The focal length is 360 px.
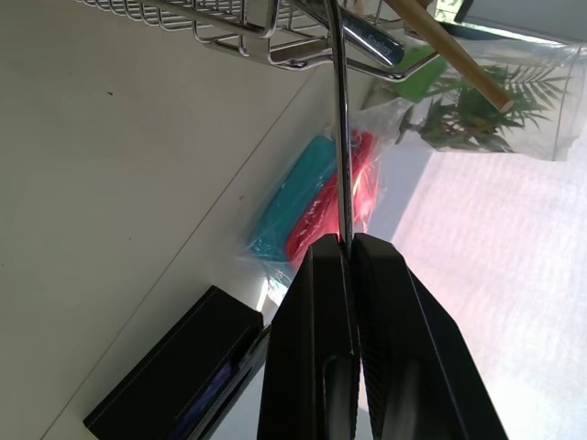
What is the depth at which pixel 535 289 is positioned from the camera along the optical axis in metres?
0.680

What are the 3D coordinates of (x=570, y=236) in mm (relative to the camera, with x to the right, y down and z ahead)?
(545, 34, 698)

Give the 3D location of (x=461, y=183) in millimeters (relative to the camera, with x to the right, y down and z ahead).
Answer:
(364, -76, 767)

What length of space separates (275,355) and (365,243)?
1.34 inches

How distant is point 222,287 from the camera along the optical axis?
41.4 centimetres

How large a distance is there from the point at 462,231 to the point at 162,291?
2.076ft

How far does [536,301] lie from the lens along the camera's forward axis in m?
0.674

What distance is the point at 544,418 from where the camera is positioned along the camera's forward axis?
2.032 feet

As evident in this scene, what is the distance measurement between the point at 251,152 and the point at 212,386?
0.219m

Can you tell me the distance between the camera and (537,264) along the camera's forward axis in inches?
27.30

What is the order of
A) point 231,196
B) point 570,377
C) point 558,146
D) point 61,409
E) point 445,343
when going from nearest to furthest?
point 445,343, point 61,409, point 231,196, point 558,146, point 570,377

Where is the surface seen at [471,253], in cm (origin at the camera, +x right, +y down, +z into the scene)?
(36.4, 6.9, 72.4)

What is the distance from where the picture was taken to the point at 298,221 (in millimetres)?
407

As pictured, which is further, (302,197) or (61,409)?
(302,197)

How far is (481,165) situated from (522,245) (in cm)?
18.5

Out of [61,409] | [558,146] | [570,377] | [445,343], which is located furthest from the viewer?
[570,377]

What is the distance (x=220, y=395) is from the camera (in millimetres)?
340

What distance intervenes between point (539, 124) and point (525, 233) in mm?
311

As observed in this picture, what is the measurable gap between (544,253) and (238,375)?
64.4 cm

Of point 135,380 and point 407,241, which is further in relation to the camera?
point 407,241

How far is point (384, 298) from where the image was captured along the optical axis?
0.222ft

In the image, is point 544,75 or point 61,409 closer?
point 61,409

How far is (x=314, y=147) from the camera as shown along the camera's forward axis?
1.401ft
